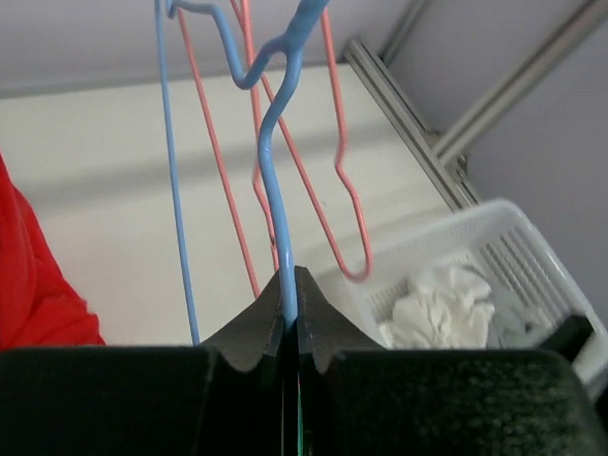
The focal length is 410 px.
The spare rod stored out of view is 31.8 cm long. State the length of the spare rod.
31.8 cm
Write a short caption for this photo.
Gripper near a blue and pink rack
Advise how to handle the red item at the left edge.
Grip it gently by a loose fold and lift slowly so it doesn't snag on anything nearby.
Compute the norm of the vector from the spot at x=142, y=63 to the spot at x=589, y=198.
~0.742 m
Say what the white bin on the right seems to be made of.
It seems to be made of plastic.
